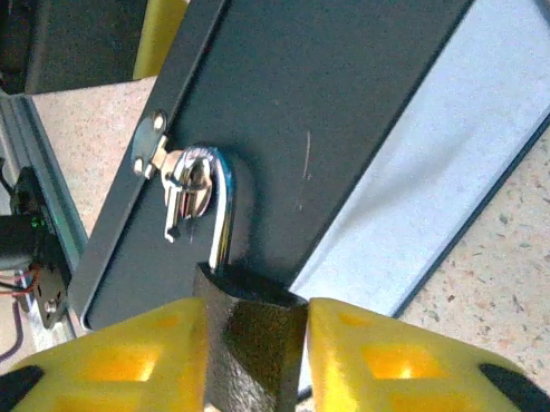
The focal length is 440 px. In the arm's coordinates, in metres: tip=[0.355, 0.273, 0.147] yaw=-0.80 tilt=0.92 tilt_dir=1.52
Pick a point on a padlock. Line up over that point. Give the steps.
Padlock: pixel (256, 332)
Going straight down, the gripper lands at: (256, 320)
Error right in the picture: about 0.004 m
Error up in the picture: about -0.001 m
Picture right, in the arm's axes = (cos(yaw), sin(yaw)) = (cos(-0.80), sin(-0.80)) = (0.697, -0.717)
Picture up, in the arm's axes = (-sin(yaw), cos(yaw)) = (0.717, 0.697)
Move = error right * picture right + error up * picture up = 0.004 * (0.697, -0.717) + (-0.001) * (0.717, 0.697) = (0.002, -0.004) m
New position = tip + move = (0.355, 0.273) + (0.002, -0.004) = (0.357, 0.269) m
Length of the move = sqrt(0.002^2 + (-0.004)^2) = 0.004 m
Lined up before moving (within 0.02 m)? 0.004 < 0.02, so yes
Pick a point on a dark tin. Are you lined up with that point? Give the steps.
Dark tin: pixel (360, 75)
Going straight down, the gripper lands at: (256, 320)
Error right in the picture: about 0.023 m
Error up in the picture: about 0.051 m
Picture right, in the arm's axes = (cos(yaw), sin(yaw)) = (cos(-0.80), sin(-0.80)) = (0.697, -0.717)
Picture up, in the arm's axes = (-sin(yaw), cos(yaw)) = (0.717, 0.697)
Move = error right * picture right + error up * picture up = 0.023 * (0.697, -0.717) + 0.051 * (0.717, 0.697) = (0.053, 0.019) m
New position = tip + move = (0.355, 0.273) + (0.053, 0.019) = (0.408, 0.292) m
Length of the move = sqrt(0.053^2 + 0.019^2) = 0.056 m
Lined up (within 0.02 m)? 0.056 >= 0.02, so no
